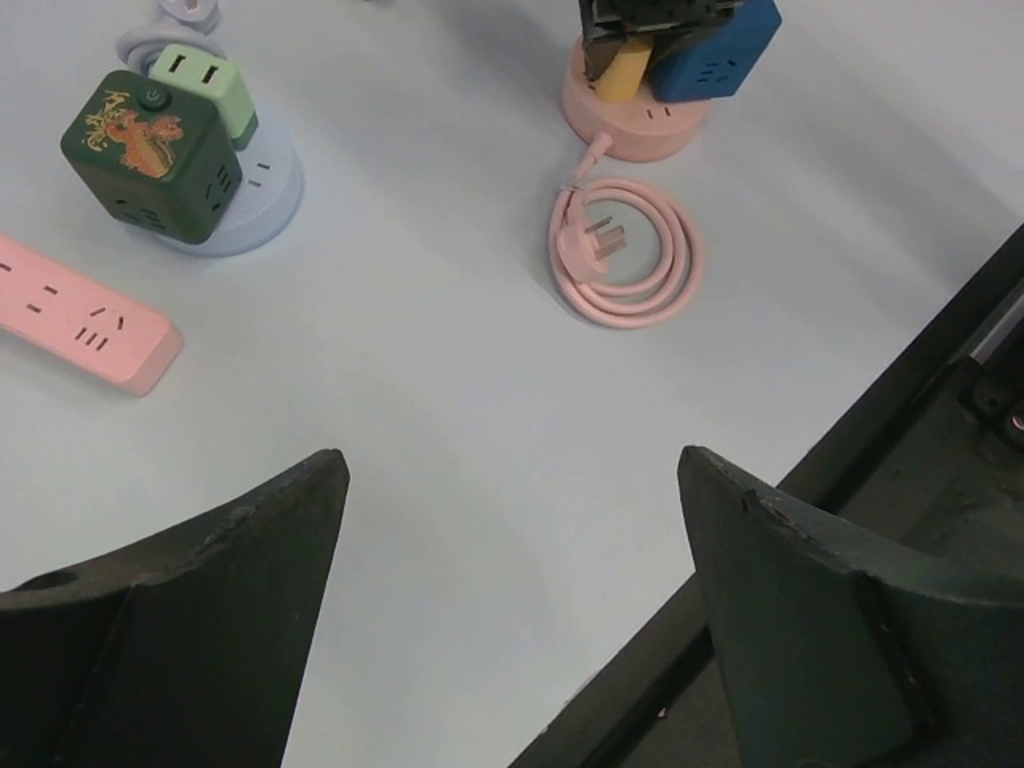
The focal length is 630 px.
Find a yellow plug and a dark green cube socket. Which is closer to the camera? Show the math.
Yellow plug: pixel (616, 87), depth ~ 39.9 cm
Dark green cube socket: pixel (148, 144), depth ~ 29.3 cm
Comparison: 29.3 < 39.9
Closer to the camera: dark green cube socket
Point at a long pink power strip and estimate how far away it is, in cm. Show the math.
Position in the image: (55, 308)
Edge pixels: (59, 356), (95, 283)
Span in pixels = sqrt((95 - 59)**2 + (356 - 283)**2) = 81 px
True span ~ 4.3 cm
Distance from the camera = focal length * true span / span in pixels = 630 * 4.3 / 81 = 33.4 cm
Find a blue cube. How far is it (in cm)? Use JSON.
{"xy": [709, 71], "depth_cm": 39.7}
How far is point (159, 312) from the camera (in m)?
0.360
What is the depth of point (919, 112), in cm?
47.9
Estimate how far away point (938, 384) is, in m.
0.410
